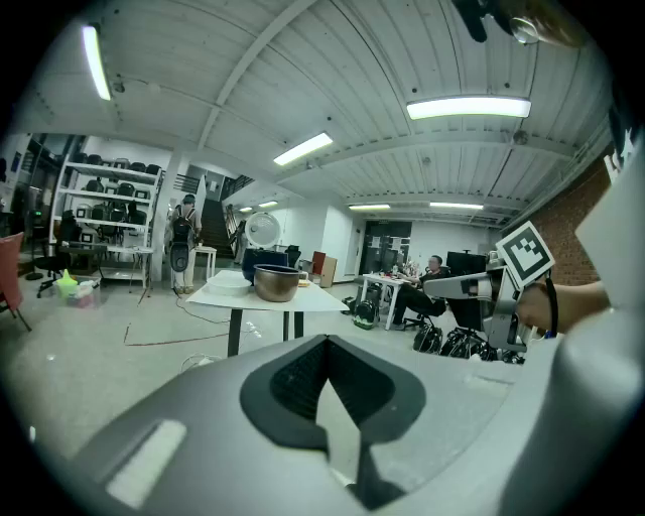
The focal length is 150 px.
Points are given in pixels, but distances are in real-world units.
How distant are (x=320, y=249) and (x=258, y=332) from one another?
2967mm

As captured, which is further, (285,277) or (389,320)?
(389,320)

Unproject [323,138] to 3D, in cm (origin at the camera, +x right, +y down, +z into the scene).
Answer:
(-1.2, -154.9, 163.5)

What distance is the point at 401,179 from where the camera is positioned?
2.909 m

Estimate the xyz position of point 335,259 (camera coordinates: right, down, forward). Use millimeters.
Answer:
(329, -18, 4455)

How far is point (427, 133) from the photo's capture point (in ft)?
4.774

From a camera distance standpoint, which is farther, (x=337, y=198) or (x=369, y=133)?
(x=337, y=198)

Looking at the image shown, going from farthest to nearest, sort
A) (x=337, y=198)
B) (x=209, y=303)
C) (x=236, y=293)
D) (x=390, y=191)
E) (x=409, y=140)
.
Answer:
(x=337, y=198) > (x=390, y=191) > (x=409, y=140) > (x=236, y=293) > (x=209, y=303)

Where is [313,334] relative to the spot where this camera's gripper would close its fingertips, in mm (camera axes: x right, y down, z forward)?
(-130, 850, 1636)

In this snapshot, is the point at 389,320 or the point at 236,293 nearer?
the point at 236,293

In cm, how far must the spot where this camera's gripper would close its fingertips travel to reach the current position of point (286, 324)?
116.5

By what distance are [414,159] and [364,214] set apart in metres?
3.161

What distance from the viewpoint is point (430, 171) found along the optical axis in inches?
91.33

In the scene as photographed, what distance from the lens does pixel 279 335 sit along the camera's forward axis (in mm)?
1595

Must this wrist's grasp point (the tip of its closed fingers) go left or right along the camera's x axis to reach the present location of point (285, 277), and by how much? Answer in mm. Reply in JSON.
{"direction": "left", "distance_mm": 168}

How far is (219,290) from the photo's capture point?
0.573 meters

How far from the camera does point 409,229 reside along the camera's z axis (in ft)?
15.123

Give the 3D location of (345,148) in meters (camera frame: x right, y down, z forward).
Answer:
(0.367, -1.933, 2.278)

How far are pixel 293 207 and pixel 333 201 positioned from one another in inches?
59.86

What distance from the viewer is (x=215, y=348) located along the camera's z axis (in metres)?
1.088

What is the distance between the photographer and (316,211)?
173.37 inches

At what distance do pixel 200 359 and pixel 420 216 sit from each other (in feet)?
18.992

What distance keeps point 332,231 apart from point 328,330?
122.19 inches

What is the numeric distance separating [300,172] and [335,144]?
3.641ft

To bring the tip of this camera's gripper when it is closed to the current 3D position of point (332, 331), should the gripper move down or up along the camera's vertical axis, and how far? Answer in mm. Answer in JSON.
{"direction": "down", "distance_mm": 876}

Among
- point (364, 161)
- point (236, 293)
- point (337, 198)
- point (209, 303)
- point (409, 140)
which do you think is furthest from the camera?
point (337, 198)

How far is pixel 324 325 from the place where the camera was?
201.6 cm
